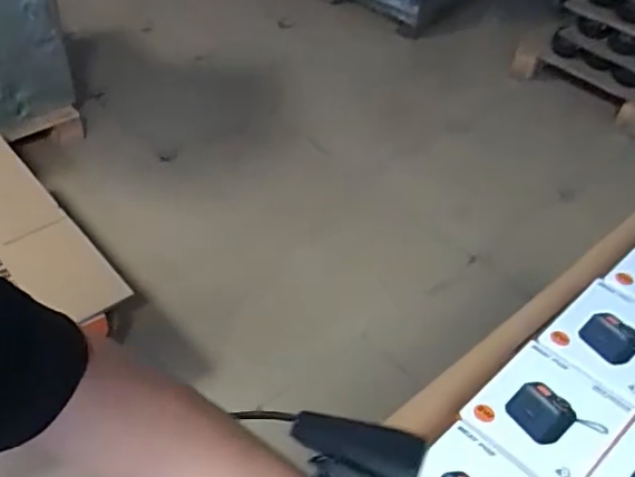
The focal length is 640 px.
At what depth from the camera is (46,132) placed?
1.992 meters

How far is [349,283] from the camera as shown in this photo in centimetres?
208.5

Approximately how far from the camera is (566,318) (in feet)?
1.951

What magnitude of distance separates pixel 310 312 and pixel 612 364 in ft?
4.966

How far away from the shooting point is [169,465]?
30.1cm

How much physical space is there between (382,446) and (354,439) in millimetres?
15

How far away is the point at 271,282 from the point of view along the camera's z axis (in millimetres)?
2125

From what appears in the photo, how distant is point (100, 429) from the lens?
299mm

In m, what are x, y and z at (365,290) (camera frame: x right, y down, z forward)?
(0.144, 0.180, 2.088)

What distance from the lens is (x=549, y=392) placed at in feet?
1.758

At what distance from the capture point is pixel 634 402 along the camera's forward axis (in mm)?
537

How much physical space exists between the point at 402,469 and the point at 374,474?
1.4 centimetres

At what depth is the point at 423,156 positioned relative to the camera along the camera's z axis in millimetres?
2315

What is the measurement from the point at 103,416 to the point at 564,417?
377 mm

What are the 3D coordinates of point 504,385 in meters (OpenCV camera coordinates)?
(0.150, 0.123, 0.533)

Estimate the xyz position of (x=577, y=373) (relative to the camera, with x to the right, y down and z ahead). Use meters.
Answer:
(0.215, 0.117, 0.553)
